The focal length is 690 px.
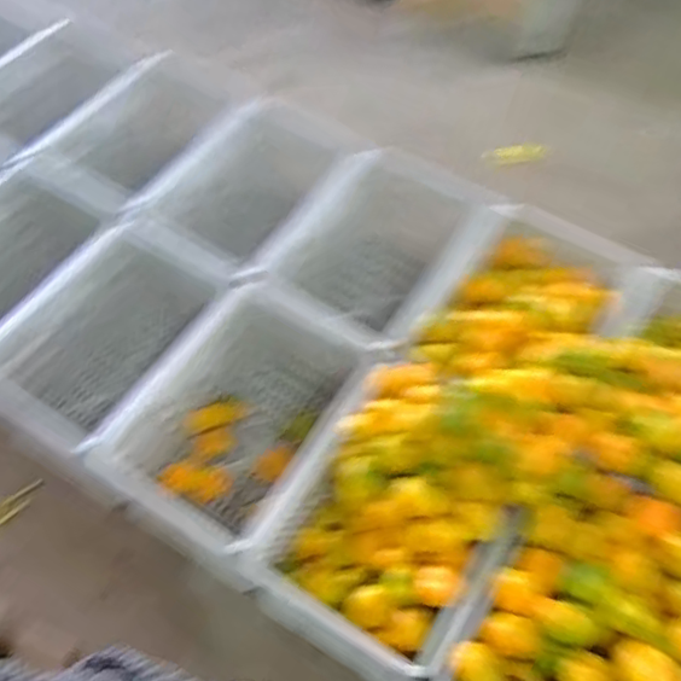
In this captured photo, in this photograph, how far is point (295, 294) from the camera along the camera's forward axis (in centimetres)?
158.1

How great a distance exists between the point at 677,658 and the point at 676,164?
1.680m

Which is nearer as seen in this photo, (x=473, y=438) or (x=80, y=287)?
(x=473, y=438)

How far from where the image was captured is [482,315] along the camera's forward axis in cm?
140.9

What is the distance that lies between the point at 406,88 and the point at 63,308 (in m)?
1.369

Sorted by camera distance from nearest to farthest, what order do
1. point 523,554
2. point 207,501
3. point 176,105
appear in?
point 523,554, point 207,501, point 176,105

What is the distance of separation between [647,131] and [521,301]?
1201 mm

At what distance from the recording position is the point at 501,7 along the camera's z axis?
7.266 feet

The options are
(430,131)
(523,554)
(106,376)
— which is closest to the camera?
(523,554)

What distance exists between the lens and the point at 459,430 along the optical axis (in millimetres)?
1158

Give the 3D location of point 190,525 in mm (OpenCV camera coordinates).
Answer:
(-329, 406, 1469)

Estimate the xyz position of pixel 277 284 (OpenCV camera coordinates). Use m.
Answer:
(-0.144, -0.126, 1.547)

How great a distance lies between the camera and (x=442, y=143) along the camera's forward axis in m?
2.142

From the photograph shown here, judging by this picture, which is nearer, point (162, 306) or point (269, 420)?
point (269, 420)

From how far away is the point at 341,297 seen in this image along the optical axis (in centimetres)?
170.5

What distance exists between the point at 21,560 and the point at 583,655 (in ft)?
3.580

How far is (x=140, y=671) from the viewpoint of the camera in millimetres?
468

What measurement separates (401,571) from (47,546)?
0.763 m

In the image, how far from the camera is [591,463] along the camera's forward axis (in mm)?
1182

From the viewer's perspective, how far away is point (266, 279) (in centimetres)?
152.6

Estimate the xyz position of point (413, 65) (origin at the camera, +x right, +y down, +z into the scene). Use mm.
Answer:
(236, -896, 2303)

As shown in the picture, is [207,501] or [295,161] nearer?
[207,501]

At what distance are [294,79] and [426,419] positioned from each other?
5.071ft
